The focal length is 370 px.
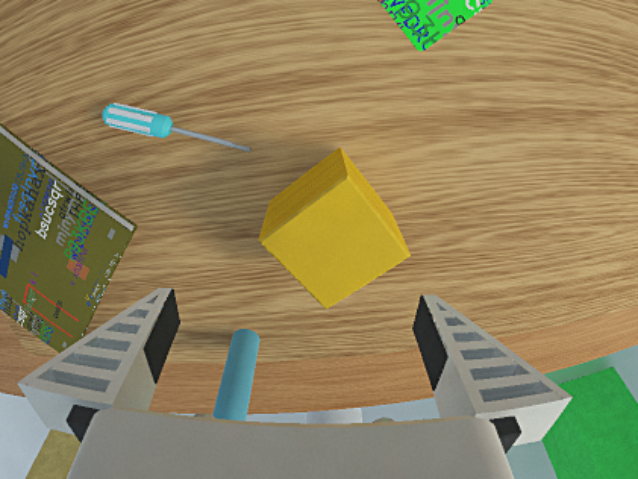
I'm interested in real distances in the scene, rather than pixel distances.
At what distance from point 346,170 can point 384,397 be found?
0.702 feet

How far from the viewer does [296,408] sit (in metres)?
0.295

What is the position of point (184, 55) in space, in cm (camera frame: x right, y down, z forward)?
(-6.9, -9.5, 16.8)

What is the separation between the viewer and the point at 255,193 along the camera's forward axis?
0.205m

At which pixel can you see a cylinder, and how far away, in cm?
[237, 376], 21.1 cm

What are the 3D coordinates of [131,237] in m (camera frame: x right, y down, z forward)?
(-0.119, -0.002, 0.216)

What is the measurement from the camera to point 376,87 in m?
0.178

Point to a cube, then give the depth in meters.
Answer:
[332, 231], 0.161 meters

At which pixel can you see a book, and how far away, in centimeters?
[5,212], 19.6 centimeters

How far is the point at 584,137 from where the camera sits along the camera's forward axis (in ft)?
0.613

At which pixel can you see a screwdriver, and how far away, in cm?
(153, 125), 17.3 cm

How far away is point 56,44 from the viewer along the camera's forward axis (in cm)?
15.7

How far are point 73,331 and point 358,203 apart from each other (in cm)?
24.5

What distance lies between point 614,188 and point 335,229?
206 millimetres

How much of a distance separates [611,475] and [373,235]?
72.25 inches

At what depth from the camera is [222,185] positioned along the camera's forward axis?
20.2 cm

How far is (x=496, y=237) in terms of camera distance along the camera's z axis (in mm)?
219

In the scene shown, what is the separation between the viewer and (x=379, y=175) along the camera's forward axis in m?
0.201
